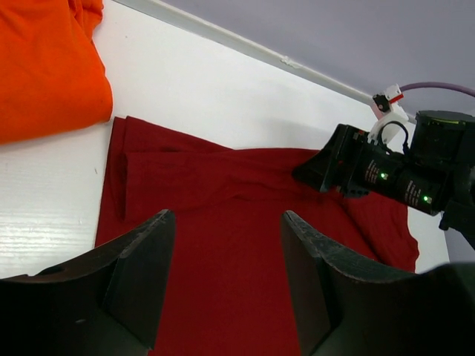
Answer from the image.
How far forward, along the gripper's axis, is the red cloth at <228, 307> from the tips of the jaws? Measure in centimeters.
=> Only counting the approach direction, the red cloth at <228, 307> is forward of the fingertip plane by 3 centimeters.
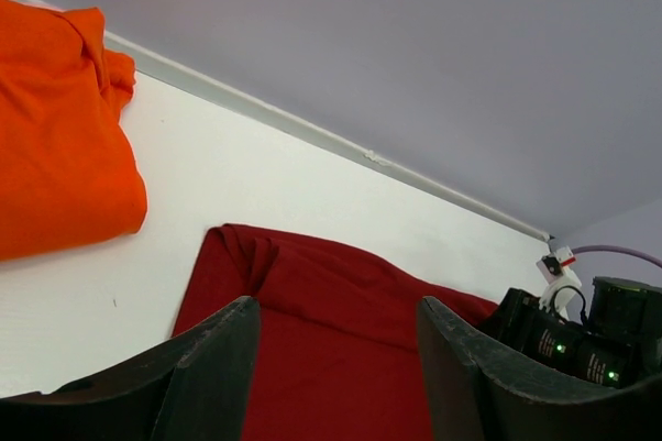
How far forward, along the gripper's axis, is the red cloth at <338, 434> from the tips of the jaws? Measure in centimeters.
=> Only counting the approach direction, the red cloth at <338, 434> is forward of the fingertip plane by 5 centimeters.
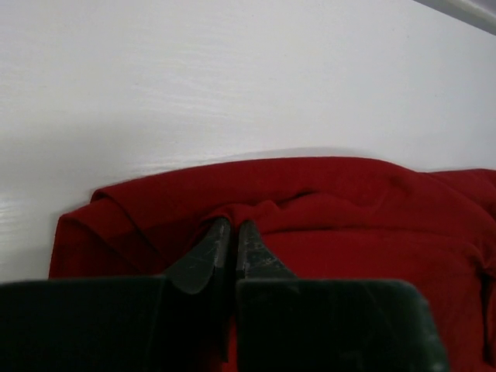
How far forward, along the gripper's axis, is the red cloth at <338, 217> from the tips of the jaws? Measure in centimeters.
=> Only counting the approach direction, the red cloth at <338, 217> is forward of the fingertip plane by 3 centimeters.
